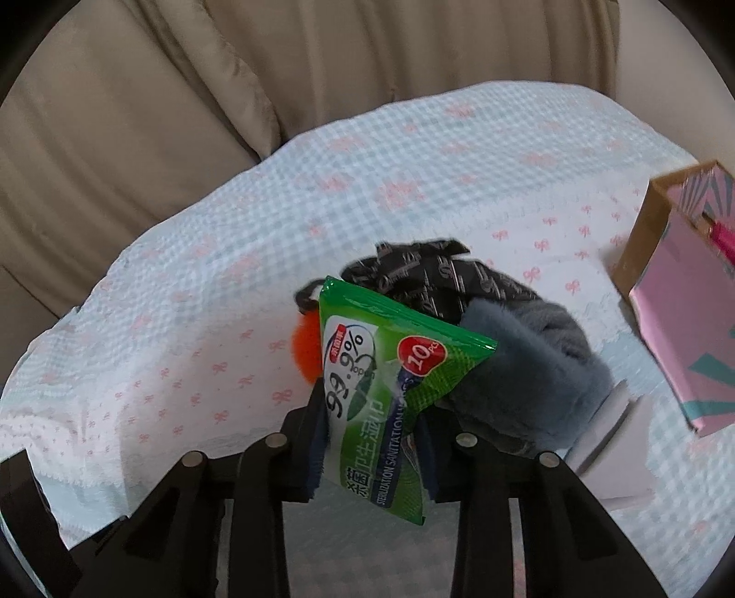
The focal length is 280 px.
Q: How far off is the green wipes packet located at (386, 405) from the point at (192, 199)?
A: About 68.9 cm
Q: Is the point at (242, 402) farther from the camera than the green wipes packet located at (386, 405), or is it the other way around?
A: The point at (242, 402)
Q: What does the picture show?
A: A black gripper holds a green packet above a pale patterned cloth with a small pile of fabric items on it and a pink box at the right.
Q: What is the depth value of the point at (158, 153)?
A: About 41.4 cm
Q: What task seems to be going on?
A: The gripper seems to be picking up or moving a green packet of wipes.
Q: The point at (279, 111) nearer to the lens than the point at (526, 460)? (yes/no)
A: No
